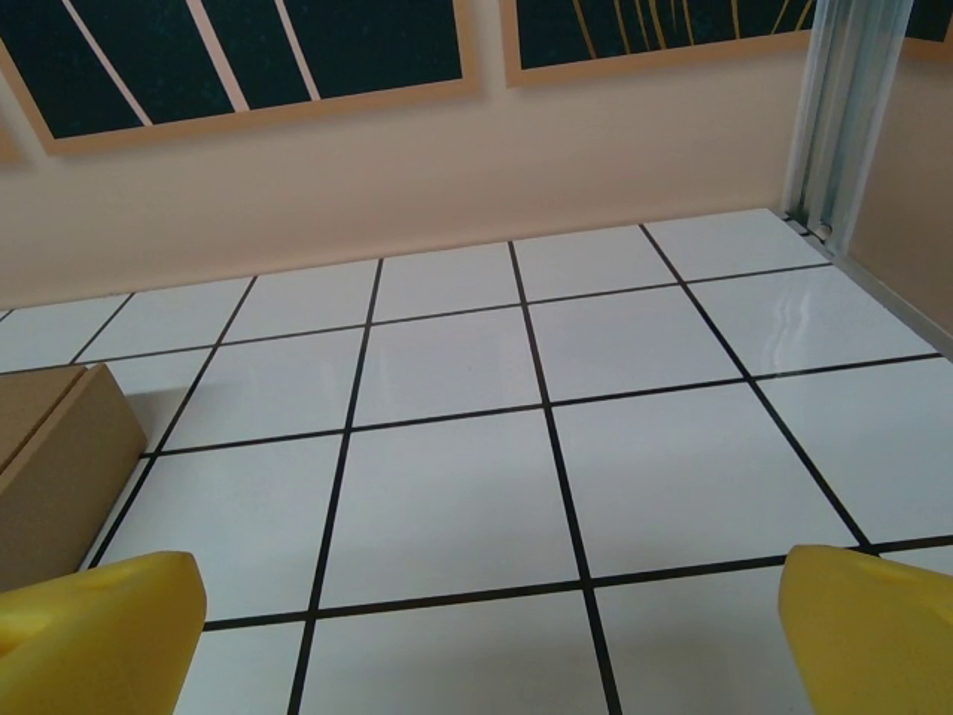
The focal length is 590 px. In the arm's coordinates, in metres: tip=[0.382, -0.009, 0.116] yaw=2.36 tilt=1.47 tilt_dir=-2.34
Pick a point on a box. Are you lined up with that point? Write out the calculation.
Box: at (52, 455)
Going straight down, the gripper lands: below the picture
Error right in the picture ≈ -0.183 m
Error up in the picture ≈ 0.117 m
Picture right, in the arm's axes = (cos(yaw), sin(yaw)) = (cos(2.36), sin(2.36)) = (-0.710, 0.704)
Picture up, in the arm's axes = (-sin(yaw), cos(yaw)) = (-0.704, -0.710)
Move = error right × picture right + error up × picture up = -0.183 × (-0.710, 0.704) + 0.117 × (-0.704, -0.710) = (0.048, -0.212) m
Target = tip + move = (0.382, -0.009) + (0.048, -0.212) = (0.430, -0.221) m
Distance to move = √(0.048² + (-0.212)²) = 0.217 m
Lined up (within 0.02 m)? 0.217 ≥ 0.02, so no
